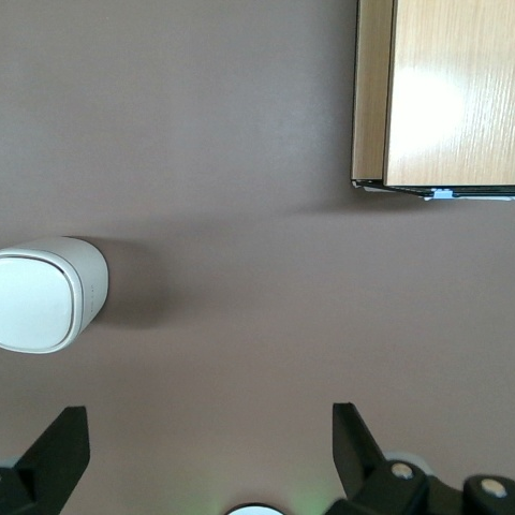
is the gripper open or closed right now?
the gripper is open.
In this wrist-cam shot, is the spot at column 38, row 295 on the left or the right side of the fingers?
Left
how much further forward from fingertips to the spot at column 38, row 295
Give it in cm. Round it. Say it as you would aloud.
Thirty-three centimetres
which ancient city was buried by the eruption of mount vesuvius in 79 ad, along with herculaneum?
it was pompeii.
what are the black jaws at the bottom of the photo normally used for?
gripping and picking things up
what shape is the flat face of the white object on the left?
it's a square with rounded corners.
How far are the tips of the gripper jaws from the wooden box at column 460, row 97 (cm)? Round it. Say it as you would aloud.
Forty-one centimetres
